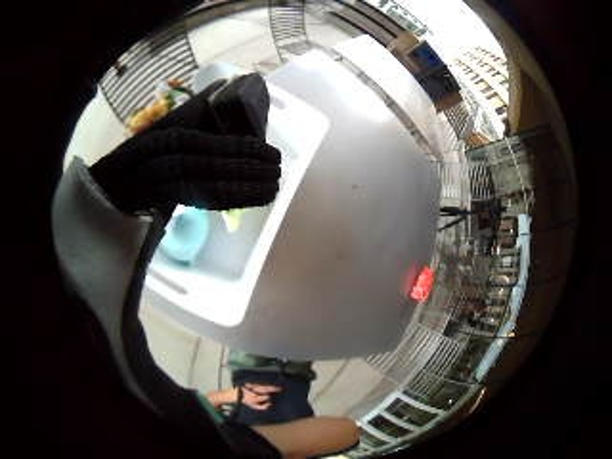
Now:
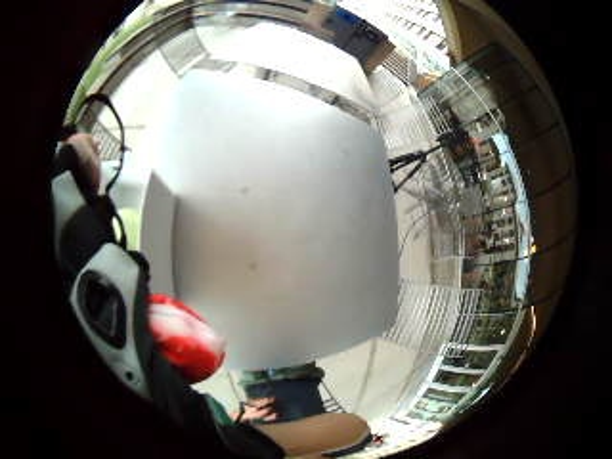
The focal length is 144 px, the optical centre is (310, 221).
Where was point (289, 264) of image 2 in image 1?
[357, 272]
